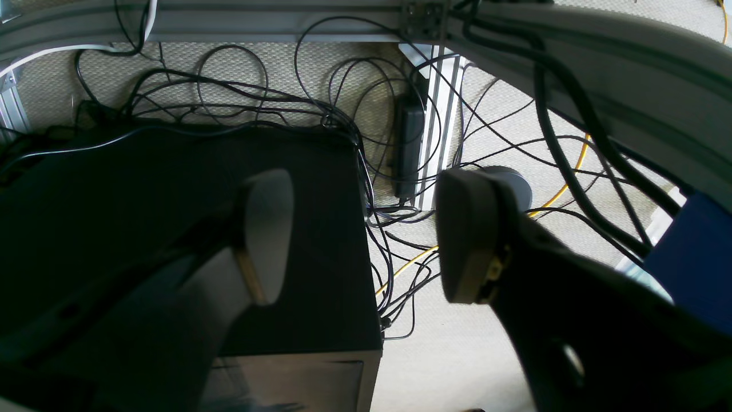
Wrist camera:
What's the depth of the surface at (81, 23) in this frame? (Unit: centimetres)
About 44.7 centimetres
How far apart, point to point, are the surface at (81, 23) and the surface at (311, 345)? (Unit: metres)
About 0.573 metres
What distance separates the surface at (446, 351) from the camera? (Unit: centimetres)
About 125.8 centimetres
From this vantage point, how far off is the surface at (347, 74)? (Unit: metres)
About 0.593 metres
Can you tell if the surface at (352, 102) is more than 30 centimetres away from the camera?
Yes
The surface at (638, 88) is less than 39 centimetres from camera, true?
Yes
